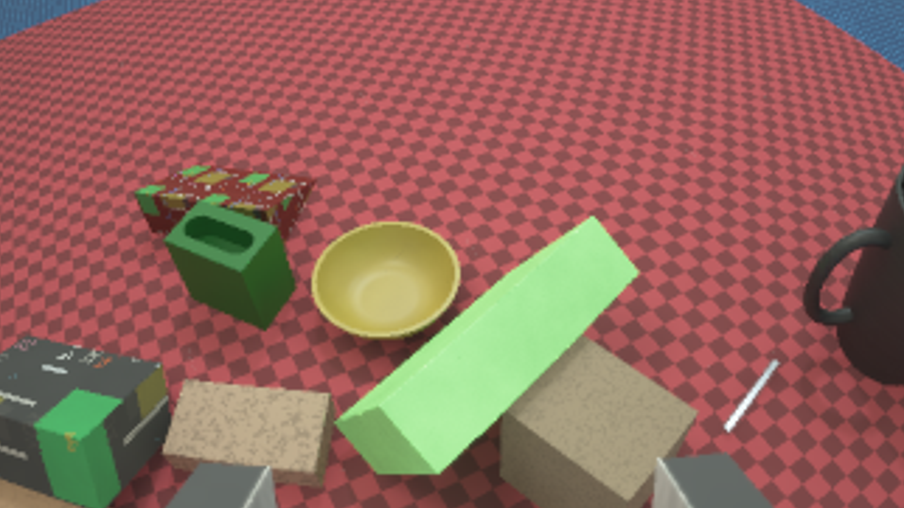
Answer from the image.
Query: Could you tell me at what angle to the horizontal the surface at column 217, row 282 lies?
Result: About 90°
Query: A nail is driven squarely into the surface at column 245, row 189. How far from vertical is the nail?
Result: About 28°
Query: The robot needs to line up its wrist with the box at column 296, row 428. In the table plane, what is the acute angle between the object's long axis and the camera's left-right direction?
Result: About 4°
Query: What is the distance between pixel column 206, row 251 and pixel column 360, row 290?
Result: About 0.102 m
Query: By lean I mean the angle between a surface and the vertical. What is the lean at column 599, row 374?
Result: About 90°
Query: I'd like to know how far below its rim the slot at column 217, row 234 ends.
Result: About 0.018 m
